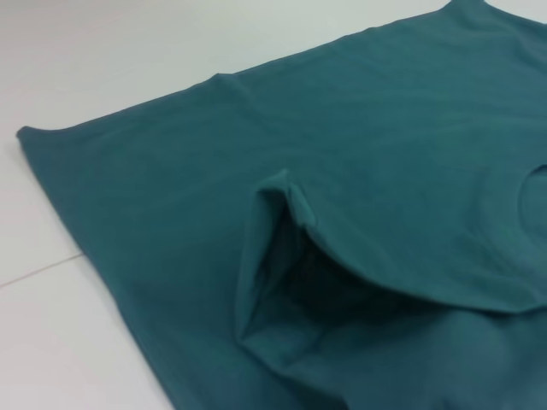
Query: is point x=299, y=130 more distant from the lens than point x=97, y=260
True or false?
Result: true
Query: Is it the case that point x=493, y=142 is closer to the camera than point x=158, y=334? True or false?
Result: false
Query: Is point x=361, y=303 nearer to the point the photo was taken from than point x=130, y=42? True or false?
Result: true
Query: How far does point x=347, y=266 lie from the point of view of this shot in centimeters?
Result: roughly 26.7 cm
